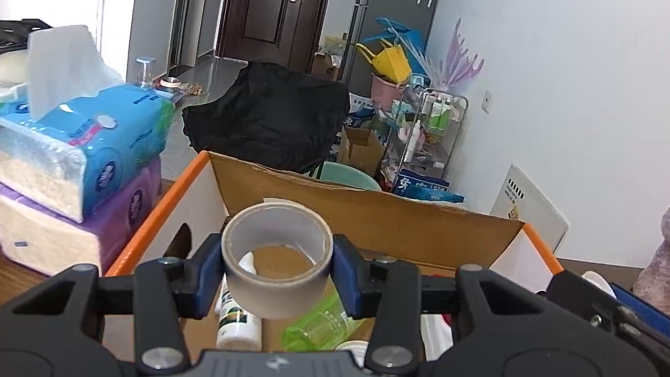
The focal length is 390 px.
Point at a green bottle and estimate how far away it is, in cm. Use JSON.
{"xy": [321, 327], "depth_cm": 23.3}
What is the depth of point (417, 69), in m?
2.216
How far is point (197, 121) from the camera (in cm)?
140.3
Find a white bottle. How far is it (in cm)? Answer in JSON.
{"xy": [237, 319], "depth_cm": 22.8}
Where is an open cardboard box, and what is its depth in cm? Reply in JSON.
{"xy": [365, 212], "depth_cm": 34.6}
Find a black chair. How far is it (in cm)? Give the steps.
Pixel: (265, 117)
Edges: (208, 102), (339, 130)
Span in pixels = √((339 − 208)² + (130 − 102)²) = 134 px
Physical span ≈ 50.9 cm
Distance from the camera = focal length × physical span / span in pixels = 390 × 50.9 / 134 = 148.1 cm
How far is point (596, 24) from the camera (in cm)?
83.6
